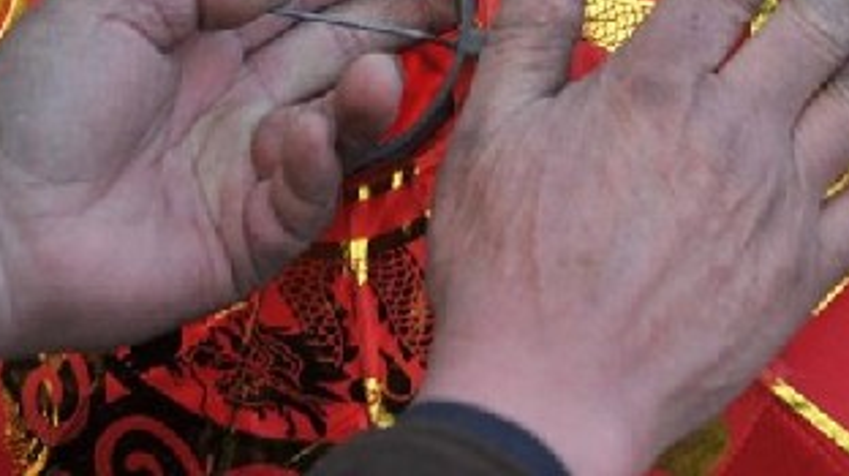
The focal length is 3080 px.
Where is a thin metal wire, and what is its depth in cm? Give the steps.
Pixel: (365, 25)
Endpoints: (273, 12), (455, 42)
Size in the image = √((455 − 273)² + (42 − 12)²) = 184 px
Actual size ≈ 5.5 cm
Distance from the camera = focal length × actual size / size in the image = 3080 × 5.5 / 184 = 92.1 cm
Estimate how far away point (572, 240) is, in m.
0.822
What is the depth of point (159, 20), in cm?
90.0
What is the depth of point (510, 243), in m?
0.829
